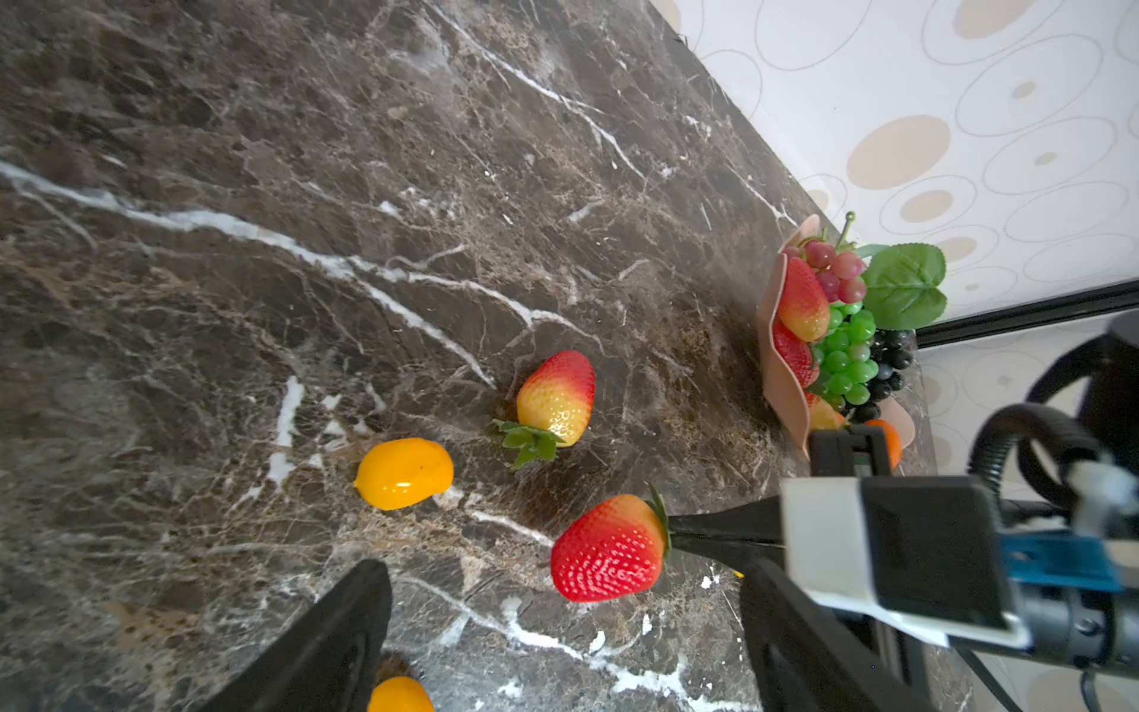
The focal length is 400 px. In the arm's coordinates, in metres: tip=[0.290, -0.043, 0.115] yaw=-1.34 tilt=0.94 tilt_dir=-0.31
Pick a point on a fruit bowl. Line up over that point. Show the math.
Fruit bowl: at (785, 396)
Where the gripper would land: (419, 538)
Error right in the image ≈ 0.250 m
Error up in the image ≈ 0.080 m
Image right, in the arm's axes = (cos(yaw), sin(yaw)) = (cos(-1.34), sin(-1.34)) = (0.229, -0.973)
Image up, in the arm's axes = (-sin(yaw), cos(yaw)) = (0.973, 0.229)
Move = error right * image right + error up * image up = 0.250 * (0.229, -0.973) + 0.080 * (0.973, 0.229) = (0.135, -0.225) m
New position = tip + move = (0.290, -0.043) + (0.135, -0.225) = (0.425, -0.268) m
Distance to move = sqrt(0.135^2 + (-0.225)^2) = 0.262 m
Lined up already (within 0.02 m)? 0.262 >= 0.02, so no
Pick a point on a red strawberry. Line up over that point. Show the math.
Red strawberry: at (797, 354)
Where the gripper would land: (419, 538)
Error right in the image ≈ 0.260 m
Error up in the image ≈ 0.111 m
Image right, in the arm's axes = (cos(yaw), sin(yaw)) = (cos(-1.34), sin(-1.34)) = (0.229, -0.973)
Image up, in the arm's axes = (-sin(yaw), cos(yaw)) = (0.973, 0.229)
Move = error right * image right + error up * image up = 0.260 * (0.229, -0.973) + 0.111 * (0.973, 0.229) = (0.168, -0.228) m
New position = tip + move = (0.290, -0.043) + (0.168, -0.228) = (0.458, -0.271) m
Distance to move = sqrt(0.168^2 + (-0.228)^2) = 0.283 m
Lined up already (within 0.02 m)? 0.283 >= 0.02, so no
